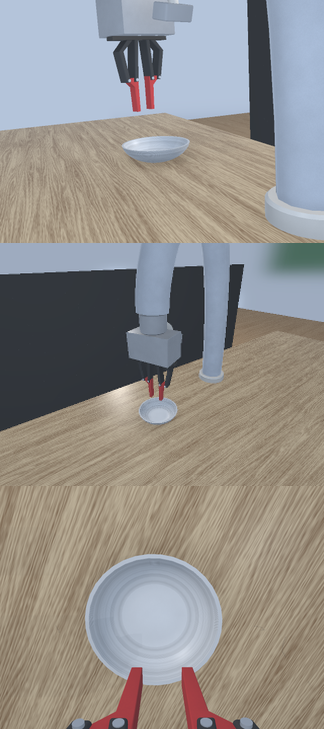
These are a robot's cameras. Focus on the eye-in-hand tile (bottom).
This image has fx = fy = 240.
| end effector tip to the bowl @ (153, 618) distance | 7.6 cm |
